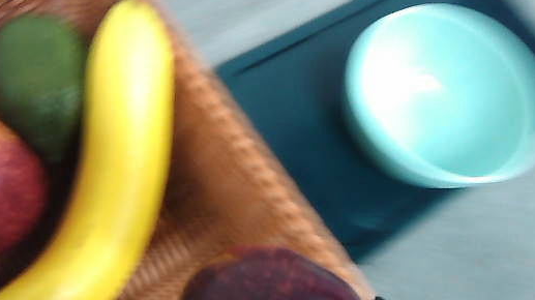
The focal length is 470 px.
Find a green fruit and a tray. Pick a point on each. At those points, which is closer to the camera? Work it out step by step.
Green fruit: pixel (37, 77), depth: about 24.4 cm
Tray: pixel (296, 92), depth: about 33.6 cm
Depths: 24.4 < 33.6
Closer to the camera: green fruit
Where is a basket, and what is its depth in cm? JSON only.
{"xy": [230, 181], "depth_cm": 26.3}
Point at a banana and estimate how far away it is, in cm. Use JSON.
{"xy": [99, 190], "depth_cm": 23.8}
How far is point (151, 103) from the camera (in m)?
0.248
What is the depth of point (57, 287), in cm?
22.3
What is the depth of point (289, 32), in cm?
35.0
